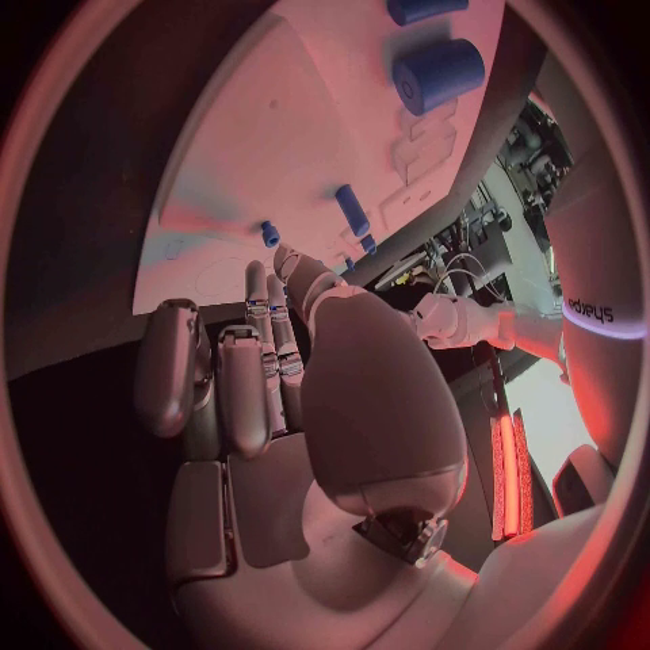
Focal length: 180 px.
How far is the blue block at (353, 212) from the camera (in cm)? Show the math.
Actual size ≈ 3.9 cm
Endpoints: (341, 188), (364, 234)
Apparent size = √((364 - 341)² + (234 - 188)²) = 51 px
Depth = focal length · actual size / apparent size = 180 · 3.9 / 51 = 13.8 cm
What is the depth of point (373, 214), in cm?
23.6
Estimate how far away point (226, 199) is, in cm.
10.6
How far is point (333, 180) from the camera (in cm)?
14.7
